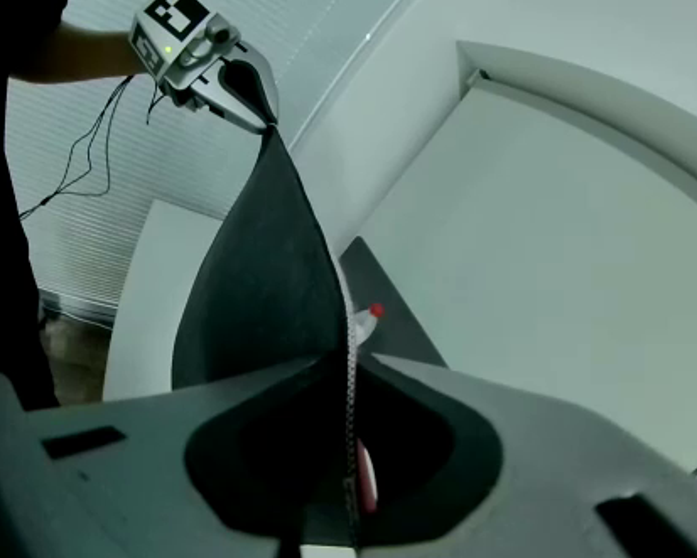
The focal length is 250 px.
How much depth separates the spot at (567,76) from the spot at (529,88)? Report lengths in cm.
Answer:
The spot at (529,88) is 17.7 cm farther back.
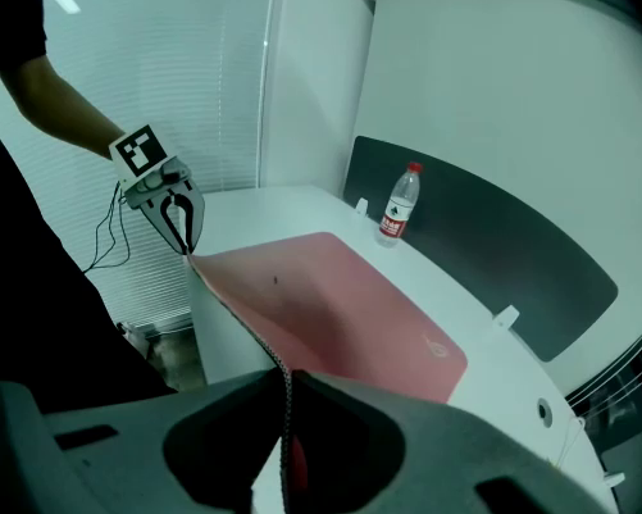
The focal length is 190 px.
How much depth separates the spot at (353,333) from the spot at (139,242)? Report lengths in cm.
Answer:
The spot at (139,242) is 33.4 cm farther back.
